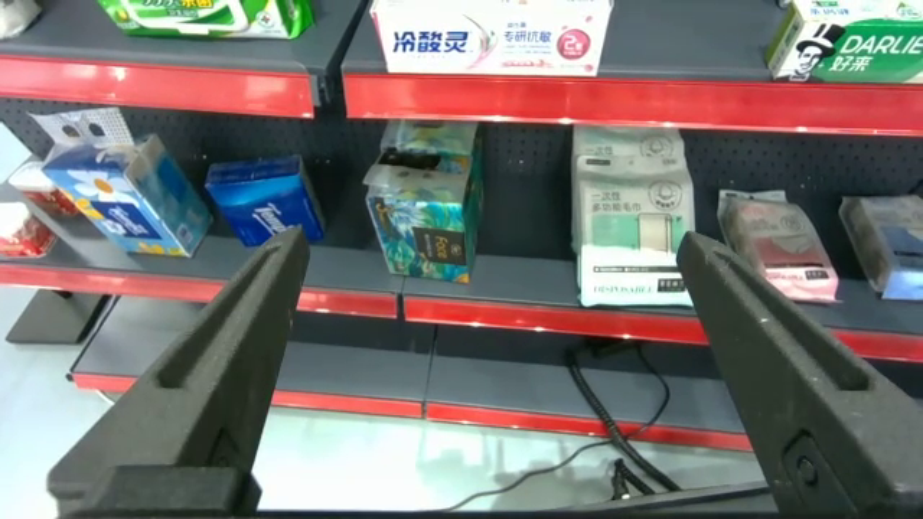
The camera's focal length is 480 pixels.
What's the as-the-crow-flies distance from the white pouch to the teal box (centimeters)? 32.4
Edge to edge, how wide is the white pouch (centimeters)? 16.5
The white pouch — how long is it (centimeters)? 23.9
Which one is closer up, the teal box or the white pouch? teal box
